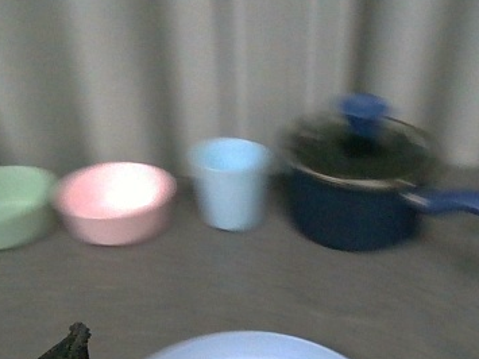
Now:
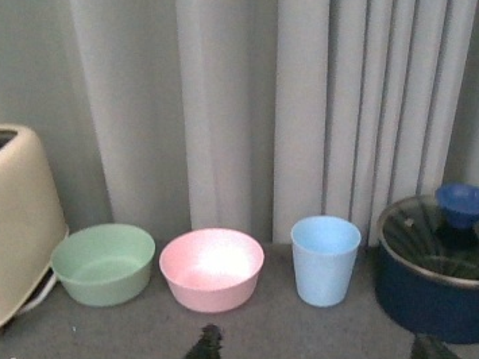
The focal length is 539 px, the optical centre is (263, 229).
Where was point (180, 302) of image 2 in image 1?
[85, 238]
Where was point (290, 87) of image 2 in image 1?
[181, 1]
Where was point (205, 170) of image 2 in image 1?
[101, 99]
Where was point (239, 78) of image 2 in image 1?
out of view
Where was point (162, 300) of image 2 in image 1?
[66, 237]
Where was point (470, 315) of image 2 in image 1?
[377, 219]
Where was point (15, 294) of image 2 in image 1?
out of view
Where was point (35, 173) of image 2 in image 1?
out of view
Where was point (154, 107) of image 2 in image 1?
[39, 34]
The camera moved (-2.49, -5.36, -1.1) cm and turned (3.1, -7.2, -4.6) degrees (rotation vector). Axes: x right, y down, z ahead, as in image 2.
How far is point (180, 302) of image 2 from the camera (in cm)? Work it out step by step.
In image 1: (85, 238)
Lens distortion: small
With the camera's turn undone = (85, 238) rotated by (-3.1, 7.2, 4.6) degrees = (156, 255)
Disparity in y = 255 - 302 = -47 px
Pixels from centre = 255 - 229 = 26 px
Depth = (focal length × move down - pixels from centre × move ahead) / disparity = (539 × (-5.36) - 26 × (-1.1)) / (-47) = (-2889.04 - (-28.6)) / (-47) = -2860.44 / (-47) = 60.9 cm
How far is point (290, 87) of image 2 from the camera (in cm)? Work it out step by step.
In image 1: (181, 1)
Lens distortion: small
With the camera's turn undone = (181, 1) rotated by (-3.1, 7.2, 4.6) degrees = (267, 34)
Disparity in y = 34 - 87 = -53 px
Pixels from centre = 34 - 229 = -195 px
Depth = (focal length × move down - pixels from centre × move ahead) / disparity = (539 × (-5.36) - (-195) × (-1.1)) / (-53) = (-2889.04 - 214.5) / (-53) = -3103.54 / (-53) = 58.6 cm
